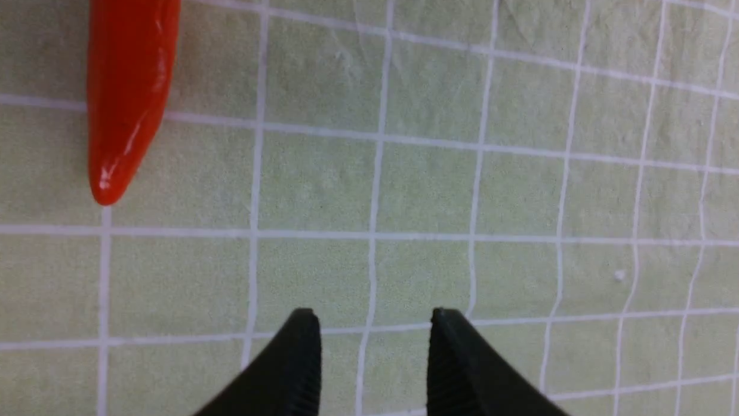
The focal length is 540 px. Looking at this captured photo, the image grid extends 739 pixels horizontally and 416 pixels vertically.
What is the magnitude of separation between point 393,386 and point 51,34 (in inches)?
6.98

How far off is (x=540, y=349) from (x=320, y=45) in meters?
0.171

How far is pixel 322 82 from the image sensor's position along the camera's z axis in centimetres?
19.9

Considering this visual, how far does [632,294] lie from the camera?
0.276m

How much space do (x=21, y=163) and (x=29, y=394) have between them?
2.92 inches

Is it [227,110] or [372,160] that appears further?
[372,160]

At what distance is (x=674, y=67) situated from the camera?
26.9 cm

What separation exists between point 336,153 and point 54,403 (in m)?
0.127

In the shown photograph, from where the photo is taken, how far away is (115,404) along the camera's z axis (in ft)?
0.603

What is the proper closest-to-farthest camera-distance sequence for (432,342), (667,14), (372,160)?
(432,342), (372,160), (667,14)

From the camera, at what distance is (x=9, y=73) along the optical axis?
160 mm

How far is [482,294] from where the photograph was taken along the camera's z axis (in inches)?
9.40

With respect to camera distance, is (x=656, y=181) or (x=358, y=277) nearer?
(x=358, y=277)

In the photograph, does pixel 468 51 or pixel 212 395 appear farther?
pixel 468 51

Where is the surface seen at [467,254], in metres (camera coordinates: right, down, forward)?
(0.042, 0.020, 0.233)

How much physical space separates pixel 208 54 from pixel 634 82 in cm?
19.7

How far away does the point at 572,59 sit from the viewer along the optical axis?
9.56 inches

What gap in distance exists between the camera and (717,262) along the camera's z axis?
300 millimetres

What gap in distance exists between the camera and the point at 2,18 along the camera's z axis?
0.518 ft

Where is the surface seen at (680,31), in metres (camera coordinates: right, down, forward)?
(0.153, -0.086, 0.267)

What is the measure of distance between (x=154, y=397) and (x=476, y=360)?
141mm

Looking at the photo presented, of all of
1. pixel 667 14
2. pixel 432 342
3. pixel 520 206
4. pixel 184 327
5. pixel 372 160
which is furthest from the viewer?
pixel 667 14

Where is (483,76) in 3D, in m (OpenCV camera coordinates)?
(0.047, -0.055, 0.226)
